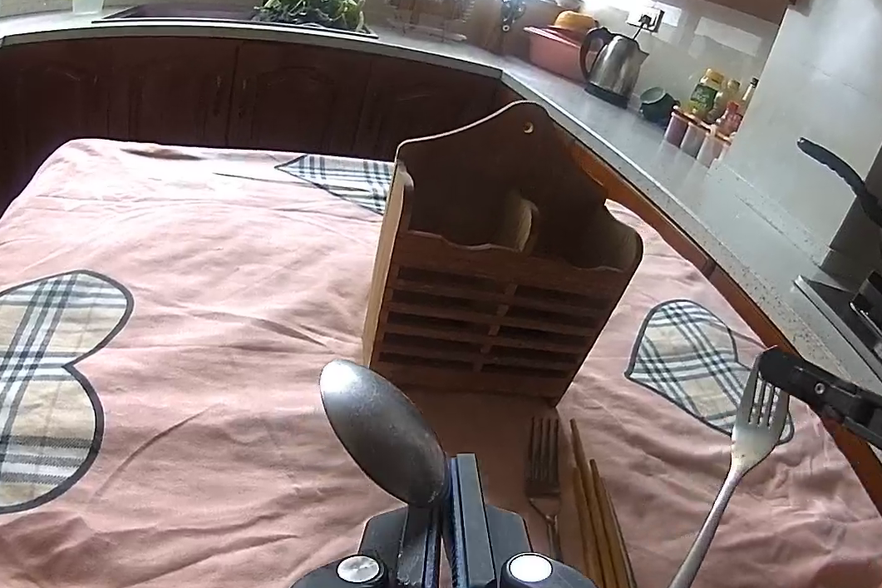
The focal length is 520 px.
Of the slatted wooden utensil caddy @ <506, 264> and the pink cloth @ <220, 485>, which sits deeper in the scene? slatted wooden utensil caddy
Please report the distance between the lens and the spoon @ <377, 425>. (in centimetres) 9.8
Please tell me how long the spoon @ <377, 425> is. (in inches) 1.4
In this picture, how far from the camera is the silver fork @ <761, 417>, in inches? 8.6
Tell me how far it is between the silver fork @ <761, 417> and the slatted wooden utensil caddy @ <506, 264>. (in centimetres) 16.1
